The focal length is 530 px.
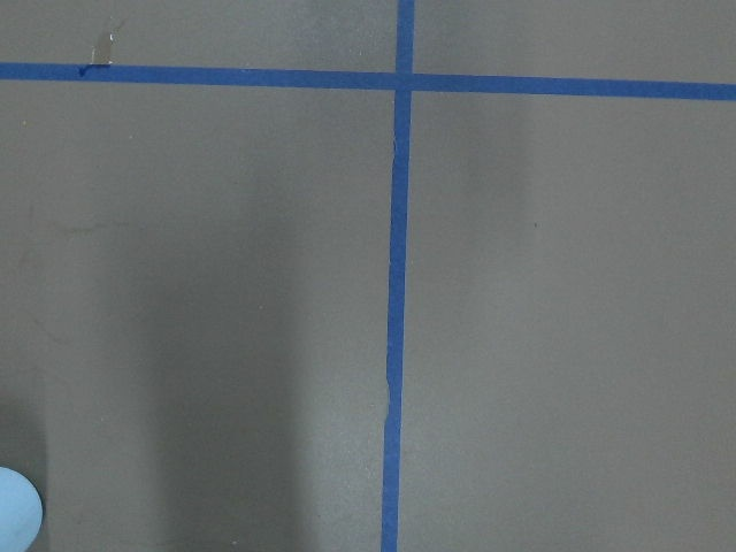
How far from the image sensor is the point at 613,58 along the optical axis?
327mm

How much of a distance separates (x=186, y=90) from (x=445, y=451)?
274 millimetres

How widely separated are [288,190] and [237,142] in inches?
1.66

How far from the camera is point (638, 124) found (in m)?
0.329

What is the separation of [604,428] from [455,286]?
0.432 ft

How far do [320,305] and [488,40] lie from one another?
0.192 meters

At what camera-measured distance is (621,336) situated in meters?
0.335

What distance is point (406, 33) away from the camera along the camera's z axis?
1.059 feet

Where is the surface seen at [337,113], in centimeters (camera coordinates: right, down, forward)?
(-1.9, -9.8, 32.4)

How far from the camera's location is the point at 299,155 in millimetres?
324

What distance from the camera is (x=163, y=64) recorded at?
32.0 cm

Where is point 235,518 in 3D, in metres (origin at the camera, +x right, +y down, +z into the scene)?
(-0.084, 0.154, 0.333)

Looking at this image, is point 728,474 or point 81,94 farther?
point 728,474

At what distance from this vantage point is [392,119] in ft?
1.066

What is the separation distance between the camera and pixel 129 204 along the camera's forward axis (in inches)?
12.71

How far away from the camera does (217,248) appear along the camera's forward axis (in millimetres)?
326

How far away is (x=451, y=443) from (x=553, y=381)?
7.6 centimetres

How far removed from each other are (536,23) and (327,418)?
0.276m

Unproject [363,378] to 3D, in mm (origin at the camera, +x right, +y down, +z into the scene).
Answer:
(-3, 66, 332)
